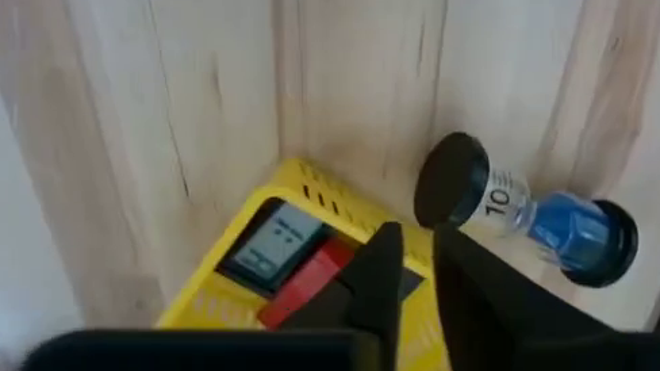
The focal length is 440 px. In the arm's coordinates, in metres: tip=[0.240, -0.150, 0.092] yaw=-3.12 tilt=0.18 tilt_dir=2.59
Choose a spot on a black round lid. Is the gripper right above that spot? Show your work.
Black round lid: at (455, 169)
Where the gripper would land: (365, 108)
Error right in the image ≈ 0.035 m
Error up in the image ≈ -0.020 m
Image right, in the arm's axes = (cos(yaw), sin(yaw)) = (cos(-3.12), sin(-3.12)) = (-1.000, -0.022)
Image up, in the arm's axes = (-sin(yaw), cos(yaw)) = (0.022, -1.000)
Move = error right × image right + error up × image up = 0.035 × (-1.000, -0.022) + (-0.020) × (0.022, -1.000) = (-0.035, 0.019) m
Goal = tip + move = (0.240, -0.150) + (-0.035, 0.019) = (0.205, -0.131) m
Length of the move = √((-0.035)² + 0.019²) = 0.040 m
Lined up (within 0.02 m)? 0.040 ≥ 0.02, so no
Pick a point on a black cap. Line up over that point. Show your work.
Black cap: at (617, 259)
Where the gripper would land: (365, 108)
Error right in the image ≈ 0.118 m
Error up in the image ≈ -0.069 m
Image right, in the arm's axes = (cos(yaw), sin(yaw)) = (cos(-3.12), sin(-3.12)) = (-1.000, -0.022)
Image up, in the arm's axes = (-sin(yaw), cos(yaw)) = (0.022, -1.000)
Move = error right × image right + error up × image up = 0.118 × (-1.000, -0.022) + (-0.069) × (0.022, -1.000) = (-0.120, 0.066) m
Goal = tip + move = (0.240, -0.150) + (-0.120, 0.066) = (0.120, -0.084) m
Length of the move = √((-0.120)² + 0.066²) = 0.137 m
Lined up before the move (within 0.02 m)? 0.137 ≥ 0.02, so no
